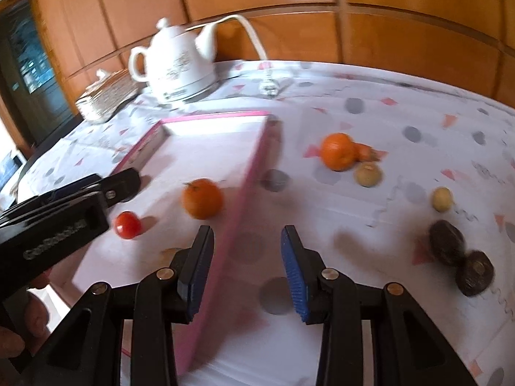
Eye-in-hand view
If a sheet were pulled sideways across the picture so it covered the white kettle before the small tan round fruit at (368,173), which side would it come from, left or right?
left
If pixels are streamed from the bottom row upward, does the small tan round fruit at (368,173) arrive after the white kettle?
no
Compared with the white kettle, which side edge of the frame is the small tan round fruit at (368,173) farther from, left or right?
left
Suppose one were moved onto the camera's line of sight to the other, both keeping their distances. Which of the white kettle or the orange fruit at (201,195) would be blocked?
the white kettle
